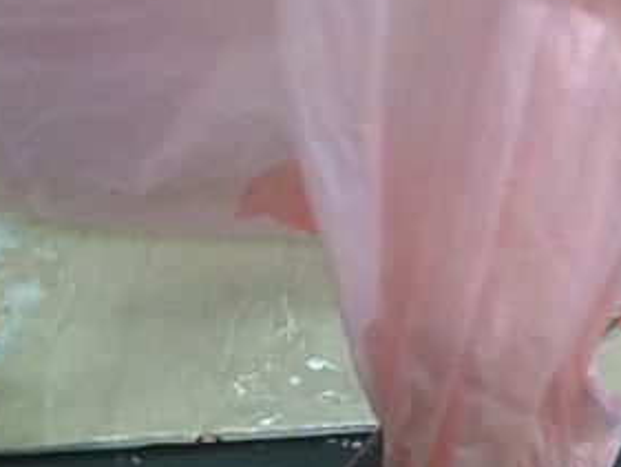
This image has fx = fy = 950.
<question>If I'm looking through this camera, how far away is the point at (65, 430)? No need to be exact.</question>
<answer>303 mm.</answer>
<question>The point at (104, 315) and the point at (98, 390): distance? No need to be exact.</question>
<answer>23 mm.</answer>
<question>What distance is the point at (478, 260) from the camera at? No need to be exact.</question>
<answer>78 mm.</answer>
<question>Say the depth of the point at (343, 434). No need to be exact.</question>
<answer>332 mm.</answer>
<question>How far off is the point at (104, 315) from whoever took this picture? No need to be exact.</question>
<answer>307 mm.</answer>
<question>What distance is the point at (93, 164) from the camera at? No need to be exact.</question>
<answer>295 mm.</answer>
